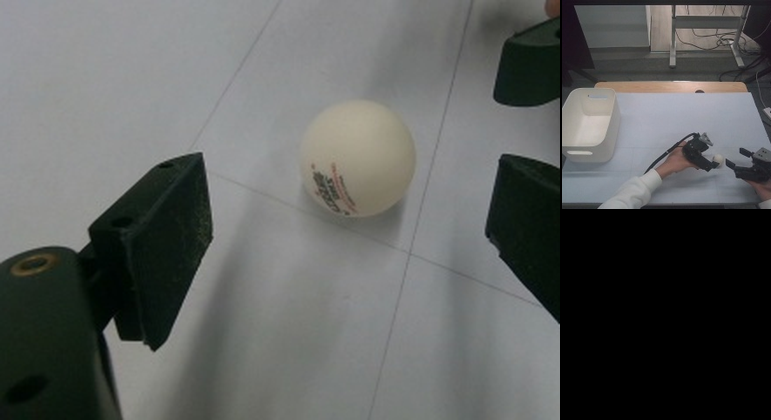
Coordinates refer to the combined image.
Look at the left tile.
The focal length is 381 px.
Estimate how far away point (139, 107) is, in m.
0.15
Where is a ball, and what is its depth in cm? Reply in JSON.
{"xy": [358, 158], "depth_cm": 11.5}
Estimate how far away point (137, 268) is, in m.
0.07
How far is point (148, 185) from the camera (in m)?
0.09
